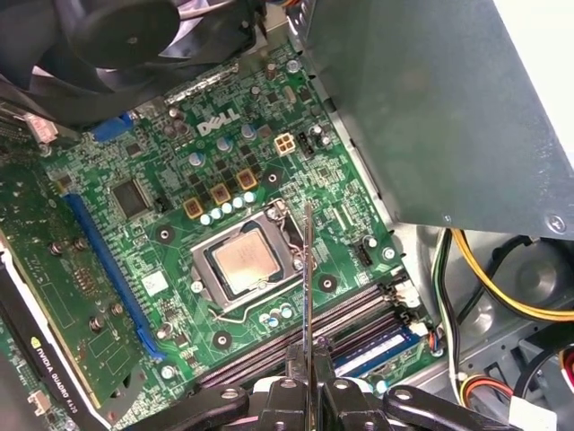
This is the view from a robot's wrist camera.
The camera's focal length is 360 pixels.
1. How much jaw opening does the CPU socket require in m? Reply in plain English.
Just about 0.046 metres.
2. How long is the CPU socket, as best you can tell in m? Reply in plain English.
Looks like 0.067 metres.
